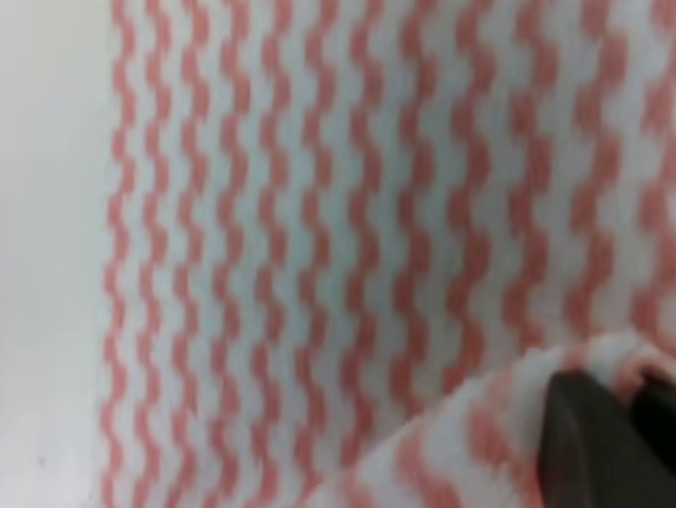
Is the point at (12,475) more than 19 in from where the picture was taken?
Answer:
No
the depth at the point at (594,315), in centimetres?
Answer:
14.4 cm
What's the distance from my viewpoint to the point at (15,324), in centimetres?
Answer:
25.8 cm
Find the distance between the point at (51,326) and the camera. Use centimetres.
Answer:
24.9 cm
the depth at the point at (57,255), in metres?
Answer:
0.248 m
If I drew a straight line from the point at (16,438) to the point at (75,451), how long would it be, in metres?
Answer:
0.030 m
